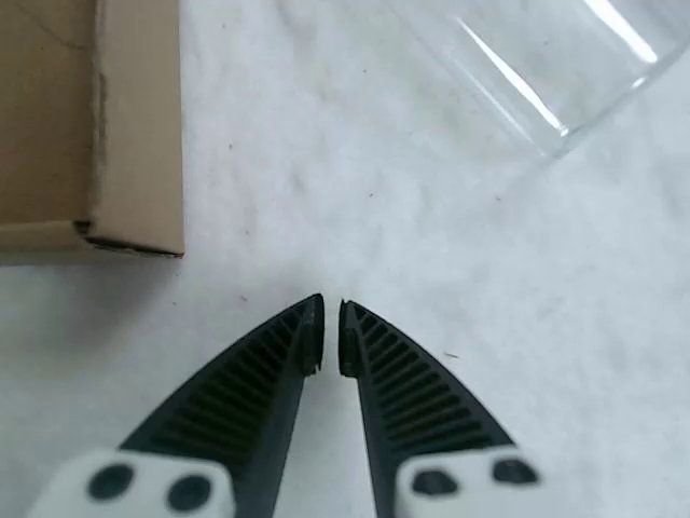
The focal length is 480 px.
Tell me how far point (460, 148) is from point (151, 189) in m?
0.09

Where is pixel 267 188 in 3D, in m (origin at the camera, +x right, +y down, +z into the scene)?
(-0.028, -0.023, 0.158)

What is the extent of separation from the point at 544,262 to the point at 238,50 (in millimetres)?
121

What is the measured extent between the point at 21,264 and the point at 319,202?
3.87 inches

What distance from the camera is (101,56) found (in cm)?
9.8

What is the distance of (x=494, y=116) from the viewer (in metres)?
0.16

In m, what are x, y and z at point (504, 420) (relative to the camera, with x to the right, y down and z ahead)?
(0.046, 0.050, 0.152)

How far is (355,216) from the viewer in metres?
0.16

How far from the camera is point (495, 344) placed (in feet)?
0.50

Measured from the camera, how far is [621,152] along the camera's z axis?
6.15 inches

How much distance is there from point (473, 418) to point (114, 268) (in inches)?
4.81

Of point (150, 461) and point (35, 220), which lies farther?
point (35, 220)

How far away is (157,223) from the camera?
0.13m

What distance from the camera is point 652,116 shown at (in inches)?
6.17

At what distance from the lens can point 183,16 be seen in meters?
0.16

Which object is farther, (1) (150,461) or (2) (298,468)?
(2) (298,468)

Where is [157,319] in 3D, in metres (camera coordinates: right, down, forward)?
(-0.063, 0.019, 0.156)

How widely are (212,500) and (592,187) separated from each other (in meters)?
0.14

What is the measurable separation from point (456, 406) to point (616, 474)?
8.8 cm

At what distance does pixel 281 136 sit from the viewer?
0.522 feet

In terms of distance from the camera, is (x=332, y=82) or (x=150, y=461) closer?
(x=150, y=461)
